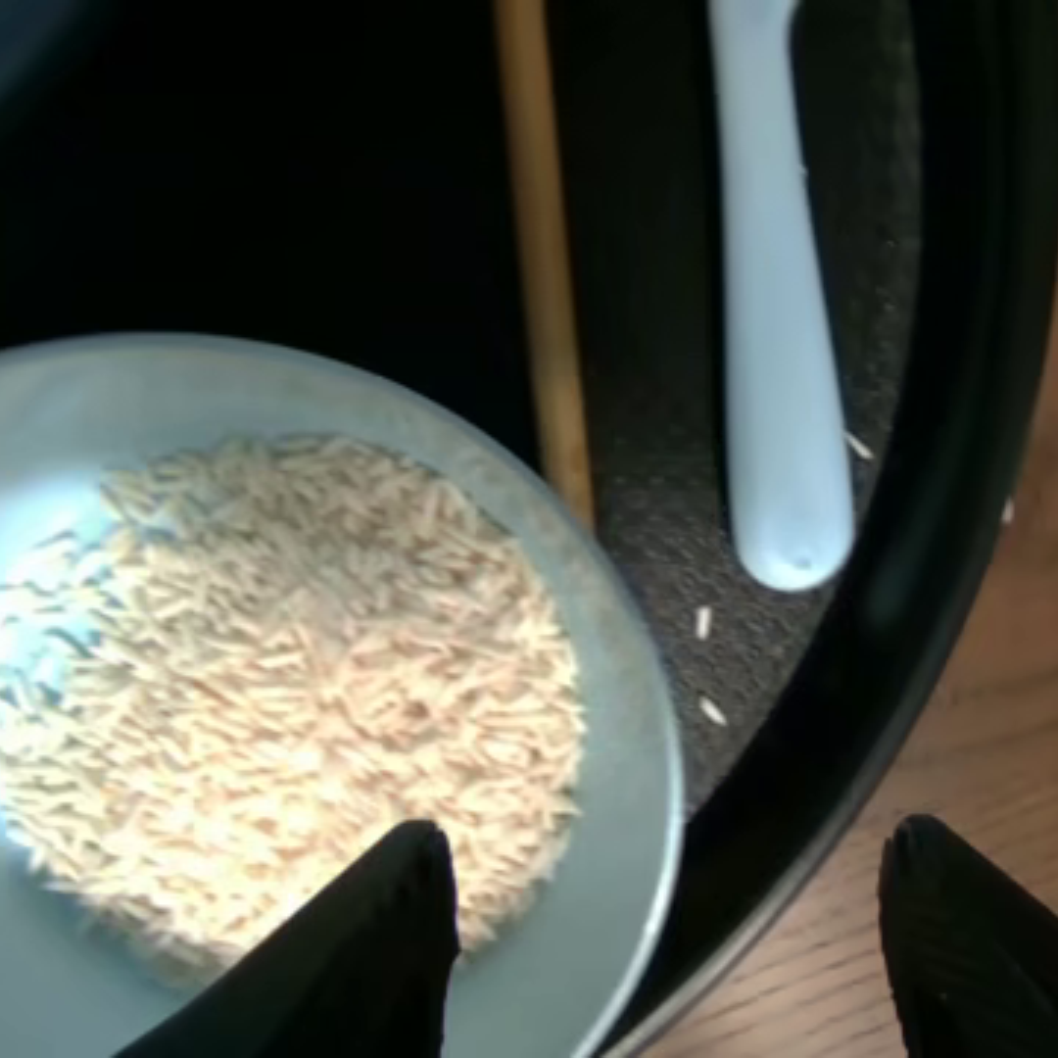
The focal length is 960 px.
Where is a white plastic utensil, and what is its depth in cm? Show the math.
Location: (786, 439)
Edge pixels: (726, 297), (820, 290)
Size in pixels = sqrt((820 - 726)^2 + (297 - 290)^2) = 94 px
True size ≈ 1.6 cm
Distance = focal length * true size / size in pixels = 960 * 1.6 / 94 = 16.3 cm
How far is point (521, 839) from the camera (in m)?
0.153
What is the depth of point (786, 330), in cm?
15.8
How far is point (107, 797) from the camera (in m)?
0.149
